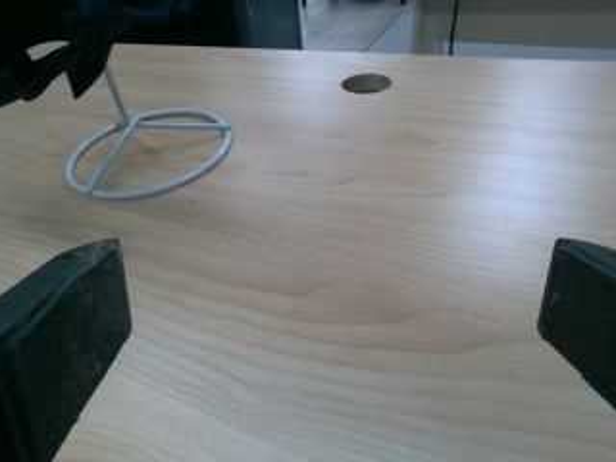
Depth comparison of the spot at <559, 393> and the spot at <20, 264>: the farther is the spot at <20, 264>.
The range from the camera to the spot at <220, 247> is 9.9 inches.
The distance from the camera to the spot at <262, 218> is 10.6 inches.
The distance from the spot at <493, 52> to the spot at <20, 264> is 77.8 inches.
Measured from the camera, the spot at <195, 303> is 8.7 inches away.
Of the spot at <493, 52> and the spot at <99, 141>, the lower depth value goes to the spot at <99, 141>.
